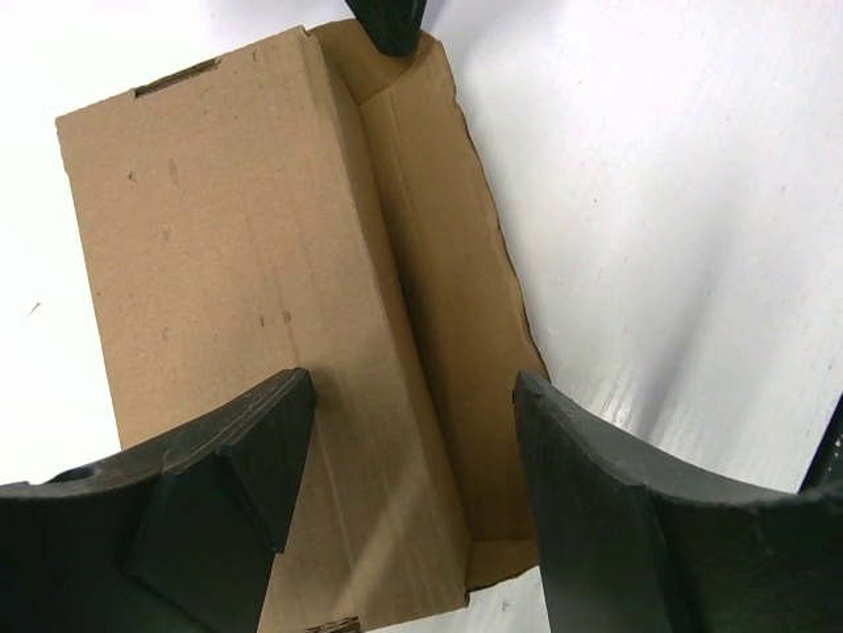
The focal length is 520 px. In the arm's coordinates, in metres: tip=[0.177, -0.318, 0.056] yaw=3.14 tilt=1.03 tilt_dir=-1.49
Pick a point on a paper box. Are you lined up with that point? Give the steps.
Paper box: pixel (252, 264)
Where the gripper would land if lowered straight down: (411, 377)
Gap right in the image ≈ -0.048 m
Gap up in the image ≈ 0.034 m
Image right, in the arm's axes = (cos(yaw), sin(yaw)) = (cos(3.14), sin(3.14)) = (-1.000, 0.002)
Image up, in the arm's axes = (-sin(yaw), cos(yaw)) = (-0.002, -1.000)
Move = gap right · image right + gap up · image up = -0.048 · (-1.000, 0.002) + 0.034 · (-0.002, -1.000) = (0.048, -0.034) m
Goal = tip + move = (0.177, -0.318) + (0.048, -0.034) = (0.225, -0.352) m
Distance to move = √(0.048² + (-0.034)²) = 0.059 m
Lined up (within 0.02 m)? 0.059 ≥ 0.02, so no
